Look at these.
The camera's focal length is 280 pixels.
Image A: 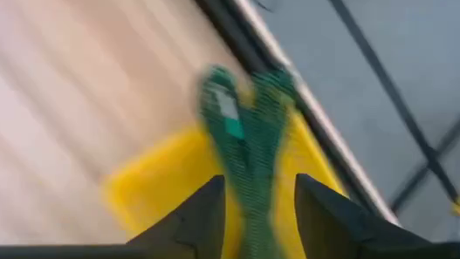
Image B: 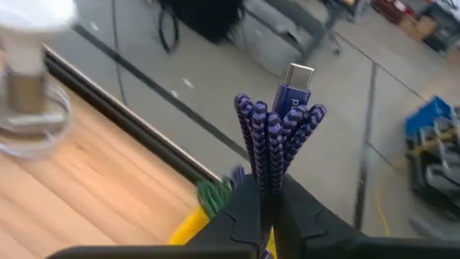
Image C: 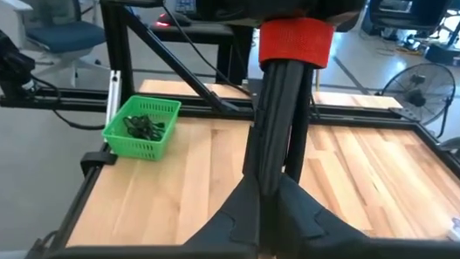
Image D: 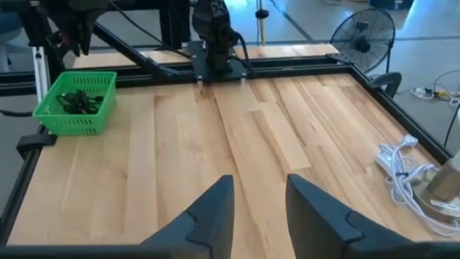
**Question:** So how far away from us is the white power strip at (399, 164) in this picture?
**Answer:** Looking through the camera, the white power strip at (399, 164) is about 18.6 inches away.

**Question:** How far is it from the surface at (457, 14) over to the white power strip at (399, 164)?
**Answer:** The segment joining the surface at (457, 14) and the white power strip at (399, 164) has a length of 196.0 inches.

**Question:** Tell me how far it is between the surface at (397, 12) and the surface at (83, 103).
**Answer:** Measured in 3D, the distance from the surface at (397, 12) to the surface at (83, 103) is 183.5 inches.

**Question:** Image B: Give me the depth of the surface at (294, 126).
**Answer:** The image puts the surface at (294, 126) at a depth of 3.6 inches.

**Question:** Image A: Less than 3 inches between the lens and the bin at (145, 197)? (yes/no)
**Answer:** no

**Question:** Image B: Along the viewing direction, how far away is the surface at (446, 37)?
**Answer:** From where the picture was taken, the surface at (446, 37) is about 189.8 inches away.

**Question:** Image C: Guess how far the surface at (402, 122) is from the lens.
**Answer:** The distance between the camera and the surface at (402, 122) comes out to 28.6 inches.

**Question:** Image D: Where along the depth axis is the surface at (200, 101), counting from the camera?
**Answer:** The camera is separated from the surface at (200, 101) by 25.4 inches.

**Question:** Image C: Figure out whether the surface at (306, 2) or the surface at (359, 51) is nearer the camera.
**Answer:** Between the surface at (359, 51) and the surface at (306, 2), the one that comes first in depth is the surface at (306, 2).

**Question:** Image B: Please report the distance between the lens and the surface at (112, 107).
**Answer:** The distance between the lens and the surface at (112, 107) is 16.7 inches.

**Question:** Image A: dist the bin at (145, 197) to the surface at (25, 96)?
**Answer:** Going straight from the bin at (145, 197) to the surface at (25, 96) covers 4.0 inches.

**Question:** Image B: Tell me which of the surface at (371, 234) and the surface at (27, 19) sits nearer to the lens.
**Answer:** Between the surface at (371, 234) and the surface at (27, 19), the one more in the foreground is the surface at (27, 19).

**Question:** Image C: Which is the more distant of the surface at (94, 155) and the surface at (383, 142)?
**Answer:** Of the surface at (94, 155) and the surface at (383, 142), the camera is farther from the surface at (383, 142).

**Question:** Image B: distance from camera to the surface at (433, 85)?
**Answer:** The distance between the camera and the surface at (433, 85) comes out to 168.5 inches.

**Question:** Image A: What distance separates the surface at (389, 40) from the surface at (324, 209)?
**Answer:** The real-world distance between the surface at (389, 40) and the surface at (324, 209) is approximately 64.1 inches.

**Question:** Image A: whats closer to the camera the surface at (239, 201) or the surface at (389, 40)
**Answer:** Looking at the surface at (239, 201) and the surface at (389, 40), the camera sits closer to the surface at (239, 201).

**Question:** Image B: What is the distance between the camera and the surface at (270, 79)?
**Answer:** The surface at (270, 79) appears at a camera distance of 99.2 inches.

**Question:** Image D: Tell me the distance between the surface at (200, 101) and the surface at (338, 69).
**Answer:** The distance separating the surface at (200, 101) and the surface at (338, 69) is roughly 15.6 inches.

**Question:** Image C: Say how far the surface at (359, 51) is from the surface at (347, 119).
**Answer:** Going straight from the surface at (359, 51) to the surface at (347, 119) covers 155.7 inches.

